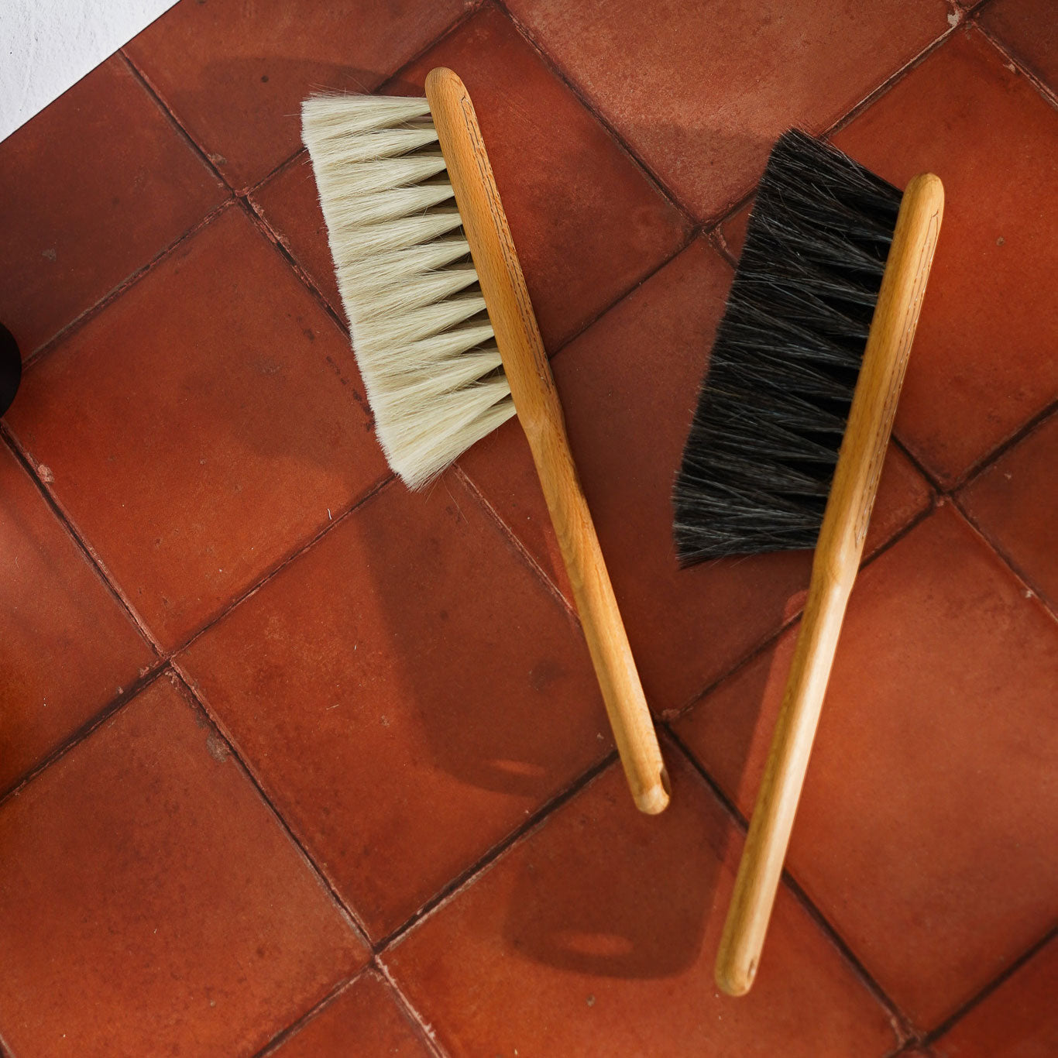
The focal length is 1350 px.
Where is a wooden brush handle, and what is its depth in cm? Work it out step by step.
Position in the image: (830, 580)
Edge pixels: (729, 992), (925, 173)
Apparent span = √((925 − 729)² + (992 − 173)²) = 842 px
Actual span ≈ 33.8 cm
Distance = focal length × actual span ÷ apparent span = 1350 × 33.8 ÷ 842 = 54.2 cm
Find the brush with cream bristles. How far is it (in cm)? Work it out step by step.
Position in the image: (460, 338)
Edge pixels: (355, 95), (661, 809)
Apparent span = √((661 − 355)² + (809 − 95)²) = 777 px
Actual span ≈ 34.5 cm
Distance = focal length × actual span ÷ apparent span = 1350 × 34.5 ÷ 777 = 59.9 cm
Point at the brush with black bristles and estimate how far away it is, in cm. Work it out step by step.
Position in the image: (800, 436)
Edge pixels: (736, 994), (832, 150)
Apparent span = √((832 − 736)² + (994 − 150)²) = 849 px
Actual span ≈ 35.7 cm
Distance = focal length × actual span ÷ apparent span = 1350 × 35.7 ÷ 849 = 56.8 cm
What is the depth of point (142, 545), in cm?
63.7
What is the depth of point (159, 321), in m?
0.651
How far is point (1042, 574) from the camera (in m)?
0.571
